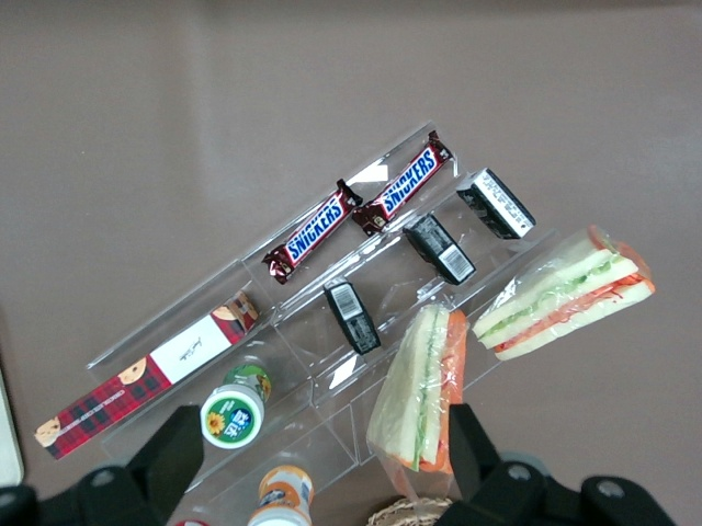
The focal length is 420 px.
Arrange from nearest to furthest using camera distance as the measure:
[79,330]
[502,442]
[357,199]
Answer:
1. [357,199]
2. [79,330]
3. [502,442]

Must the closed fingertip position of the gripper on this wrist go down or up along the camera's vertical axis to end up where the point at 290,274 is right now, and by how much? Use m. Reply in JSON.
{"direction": "up", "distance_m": 0.040}

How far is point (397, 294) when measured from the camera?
0.535 m

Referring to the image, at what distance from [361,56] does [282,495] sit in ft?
1.616

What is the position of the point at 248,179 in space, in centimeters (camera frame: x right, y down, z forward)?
(-13.4, -10.6, 52.7)

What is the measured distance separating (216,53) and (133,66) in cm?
10.3

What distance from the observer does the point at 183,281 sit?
531 mm

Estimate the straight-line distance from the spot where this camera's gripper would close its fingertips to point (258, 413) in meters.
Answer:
0.251

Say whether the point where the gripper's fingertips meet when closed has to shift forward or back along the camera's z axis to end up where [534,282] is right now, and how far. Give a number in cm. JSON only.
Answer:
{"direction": "forward", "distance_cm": 20.2}

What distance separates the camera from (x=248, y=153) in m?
0.525

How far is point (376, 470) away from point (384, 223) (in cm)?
32.8

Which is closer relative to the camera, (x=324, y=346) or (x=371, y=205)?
(x=371, y=205)

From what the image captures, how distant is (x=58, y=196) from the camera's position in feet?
1.698

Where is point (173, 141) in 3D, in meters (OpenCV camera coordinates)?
(-0.225, -0.151, 0.520)

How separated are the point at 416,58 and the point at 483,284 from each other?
0.298m

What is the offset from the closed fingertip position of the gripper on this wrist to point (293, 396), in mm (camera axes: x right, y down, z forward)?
(-70, 115, 381)

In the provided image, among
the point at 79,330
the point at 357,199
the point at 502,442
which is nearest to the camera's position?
the point at 357,199

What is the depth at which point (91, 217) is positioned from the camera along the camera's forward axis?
521mm

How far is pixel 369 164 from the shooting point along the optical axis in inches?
20.96

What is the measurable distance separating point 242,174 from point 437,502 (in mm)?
491

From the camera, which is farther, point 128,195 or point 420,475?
point 420,475

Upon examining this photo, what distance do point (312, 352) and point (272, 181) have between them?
0.724ft

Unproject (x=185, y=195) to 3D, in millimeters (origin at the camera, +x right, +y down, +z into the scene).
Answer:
(-212, -85, 525)

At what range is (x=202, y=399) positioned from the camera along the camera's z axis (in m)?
0.529

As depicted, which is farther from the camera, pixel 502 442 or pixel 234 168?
pixel 502 442

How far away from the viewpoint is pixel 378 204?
1.631 ft

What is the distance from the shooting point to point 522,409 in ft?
1.849
